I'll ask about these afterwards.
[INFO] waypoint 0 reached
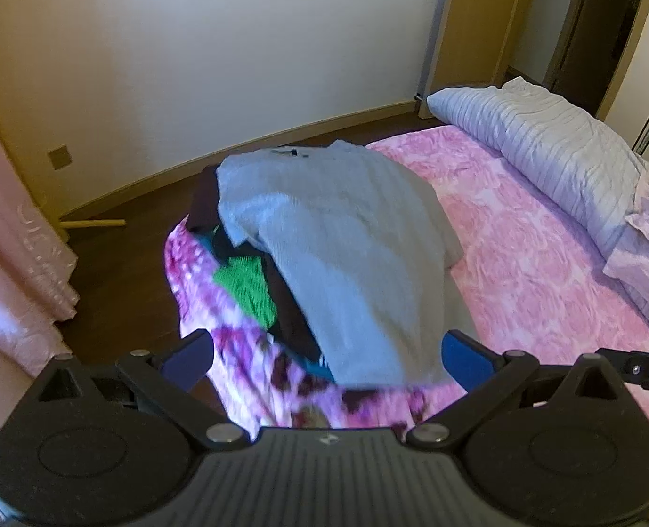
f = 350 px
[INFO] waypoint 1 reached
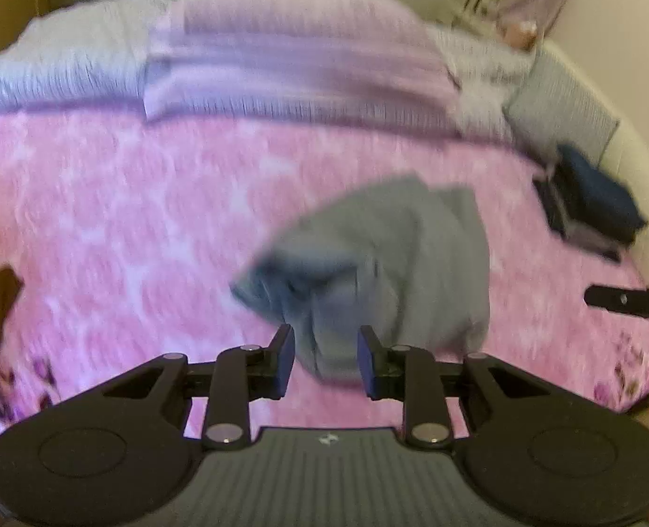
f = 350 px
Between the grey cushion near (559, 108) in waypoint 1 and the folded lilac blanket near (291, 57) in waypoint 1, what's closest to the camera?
The folded lilac blanket.
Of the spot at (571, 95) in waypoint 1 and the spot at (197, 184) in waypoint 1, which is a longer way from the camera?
The spot at (571, 95) in waypoint 1.
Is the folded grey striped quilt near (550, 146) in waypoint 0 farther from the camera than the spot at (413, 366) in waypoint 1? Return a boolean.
True
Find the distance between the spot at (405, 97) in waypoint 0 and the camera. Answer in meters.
~1.605 m.
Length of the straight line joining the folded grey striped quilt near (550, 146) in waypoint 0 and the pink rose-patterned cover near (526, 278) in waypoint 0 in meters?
~0.354 m.
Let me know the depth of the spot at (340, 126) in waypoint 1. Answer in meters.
~0.744 m.
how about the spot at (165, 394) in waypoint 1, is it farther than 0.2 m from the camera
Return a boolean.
False
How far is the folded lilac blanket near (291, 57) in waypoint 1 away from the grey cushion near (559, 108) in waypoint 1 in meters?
~0.847 m.
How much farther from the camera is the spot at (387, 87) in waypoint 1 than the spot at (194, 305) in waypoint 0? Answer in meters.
0.204 m.
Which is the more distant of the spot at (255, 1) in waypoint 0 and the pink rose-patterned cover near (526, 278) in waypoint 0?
The spot at (255, 1) in waypoint 0.
